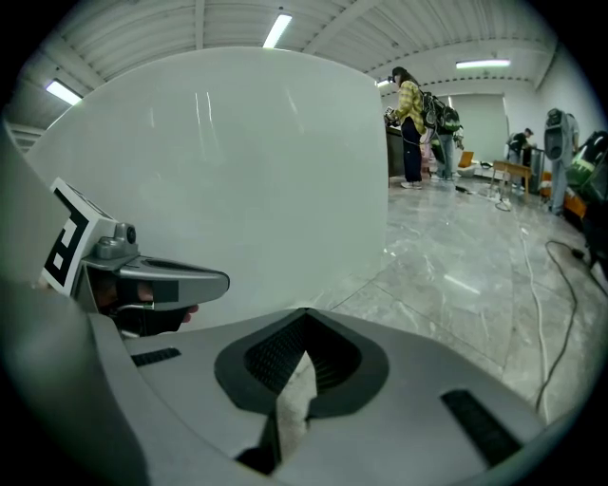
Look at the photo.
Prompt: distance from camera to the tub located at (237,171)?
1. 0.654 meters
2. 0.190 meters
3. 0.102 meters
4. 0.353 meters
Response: 2

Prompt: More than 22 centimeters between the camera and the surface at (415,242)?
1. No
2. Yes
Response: 2

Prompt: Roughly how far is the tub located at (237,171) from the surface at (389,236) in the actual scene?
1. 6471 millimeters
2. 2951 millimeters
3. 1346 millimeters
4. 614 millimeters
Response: 4

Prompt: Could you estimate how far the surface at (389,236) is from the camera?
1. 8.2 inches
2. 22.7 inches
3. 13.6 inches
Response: 2

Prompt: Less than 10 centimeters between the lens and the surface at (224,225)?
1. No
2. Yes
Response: 1

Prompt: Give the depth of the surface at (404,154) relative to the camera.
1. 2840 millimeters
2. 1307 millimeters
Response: 2

